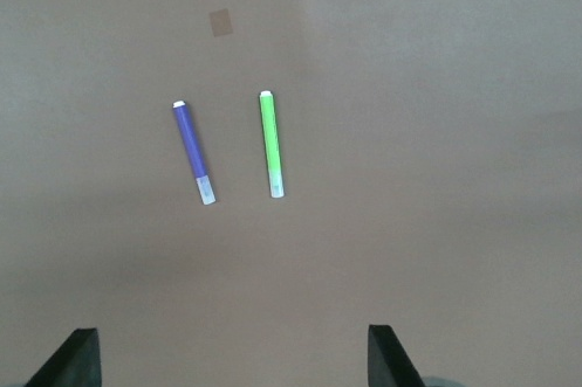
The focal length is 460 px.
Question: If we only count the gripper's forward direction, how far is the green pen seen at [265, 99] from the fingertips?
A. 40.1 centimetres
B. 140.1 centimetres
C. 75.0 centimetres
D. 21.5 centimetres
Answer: A. 40.1 centimetres

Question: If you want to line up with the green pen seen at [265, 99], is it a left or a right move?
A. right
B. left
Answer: A. right

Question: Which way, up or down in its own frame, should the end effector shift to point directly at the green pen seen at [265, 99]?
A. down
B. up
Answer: B. up

